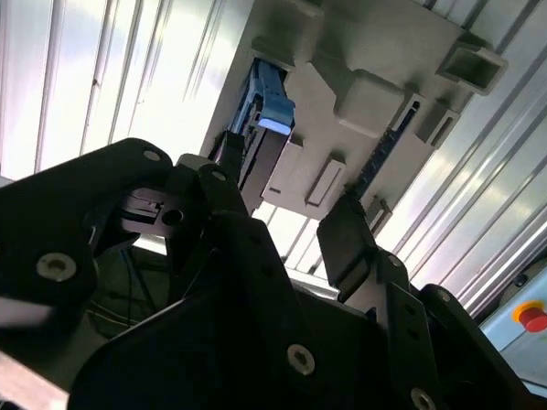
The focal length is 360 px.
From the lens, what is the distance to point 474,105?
348 millimetres

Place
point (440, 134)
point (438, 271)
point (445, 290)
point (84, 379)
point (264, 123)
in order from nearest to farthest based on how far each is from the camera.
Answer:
point (84, 379)
point (445, 290)
point (264, 123)
point (440, 134)
point (438, 271)

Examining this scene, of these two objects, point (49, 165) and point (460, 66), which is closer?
point (460, 66)

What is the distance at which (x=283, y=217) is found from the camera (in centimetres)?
40.4

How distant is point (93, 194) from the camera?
0.079 meters

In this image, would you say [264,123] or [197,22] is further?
[197,22]

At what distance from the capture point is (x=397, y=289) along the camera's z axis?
0.329ft

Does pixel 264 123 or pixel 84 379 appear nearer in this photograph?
pixel 84 379

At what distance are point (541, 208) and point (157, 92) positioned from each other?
0.429 meters

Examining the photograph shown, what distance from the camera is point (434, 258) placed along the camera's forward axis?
44.3cm

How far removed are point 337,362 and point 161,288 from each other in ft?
4.810

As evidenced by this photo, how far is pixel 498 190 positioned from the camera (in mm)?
397

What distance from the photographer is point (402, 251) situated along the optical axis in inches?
17.13

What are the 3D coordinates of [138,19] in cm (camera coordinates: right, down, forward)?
(-11.2, -15.4, 29.7)

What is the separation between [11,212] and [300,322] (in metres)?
0.058

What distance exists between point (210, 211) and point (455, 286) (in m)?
0.460

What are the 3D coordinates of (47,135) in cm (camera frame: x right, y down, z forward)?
(-22.0, -6.7, 34.5)

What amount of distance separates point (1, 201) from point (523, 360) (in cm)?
61.9

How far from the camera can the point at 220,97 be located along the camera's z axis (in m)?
0.330

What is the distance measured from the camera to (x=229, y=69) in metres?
0.320

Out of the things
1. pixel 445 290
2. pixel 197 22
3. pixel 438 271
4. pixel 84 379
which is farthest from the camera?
pixel 438 271

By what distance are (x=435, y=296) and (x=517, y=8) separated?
0.313 m

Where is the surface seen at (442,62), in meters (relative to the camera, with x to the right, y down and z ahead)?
(0.148, -0.125, 0.319)
